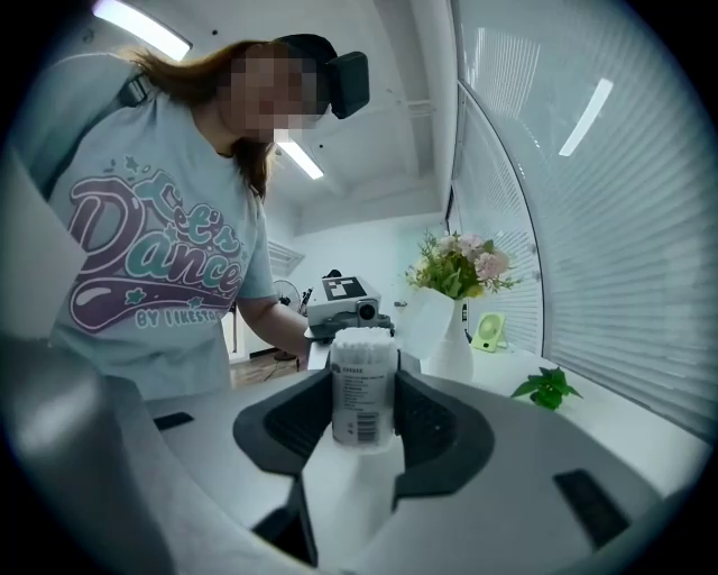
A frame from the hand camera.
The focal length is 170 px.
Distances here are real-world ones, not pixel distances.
The segment joining the point at (327, 253) and the point at (341, 191) has a length of 1.20 m.
Ranking the point at (293, 209) and the point at (475, 321) by depth, the farther comes out as the point at (293, 209).
Seen from the camera, the point at (412, 170) lies at a depth of 2.50 m.
Relative to the camera, the point at (327, 253) sits at a depth of 3.09 m.
The camera depth at the point at (325, 178) is 2.49 m.
